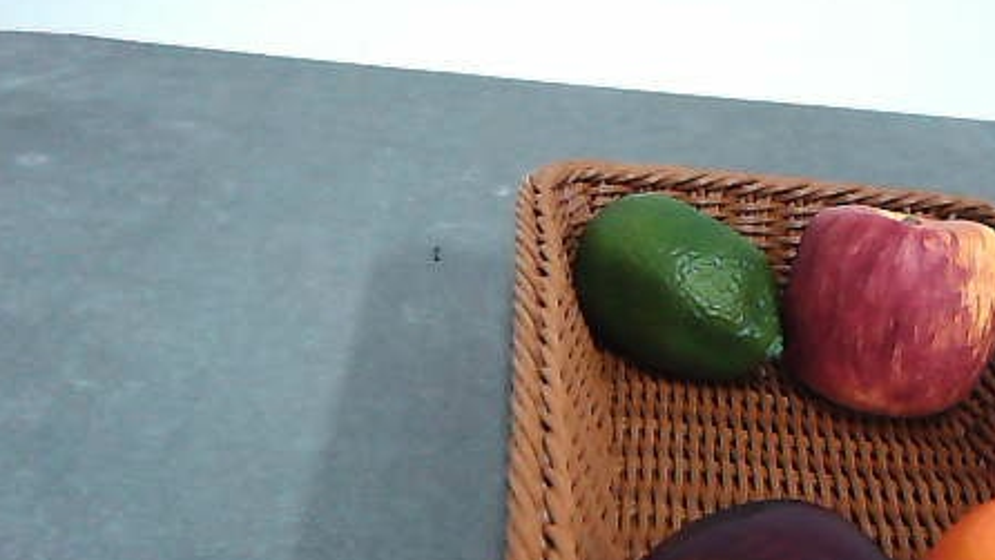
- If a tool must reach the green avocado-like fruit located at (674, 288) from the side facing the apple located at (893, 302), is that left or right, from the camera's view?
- right
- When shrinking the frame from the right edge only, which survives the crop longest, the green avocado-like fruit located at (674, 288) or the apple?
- the green avocado-like fruit
